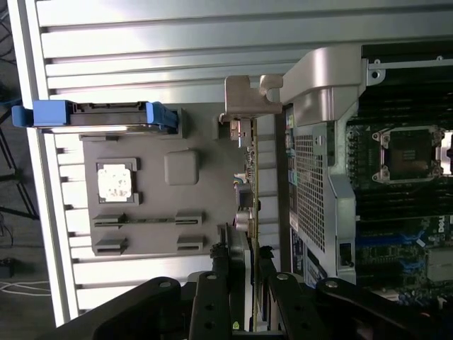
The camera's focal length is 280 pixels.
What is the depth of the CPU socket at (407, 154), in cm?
37.0
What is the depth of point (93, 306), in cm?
41.3
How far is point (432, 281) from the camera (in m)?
0.40
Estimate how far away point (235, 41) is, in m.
0.37
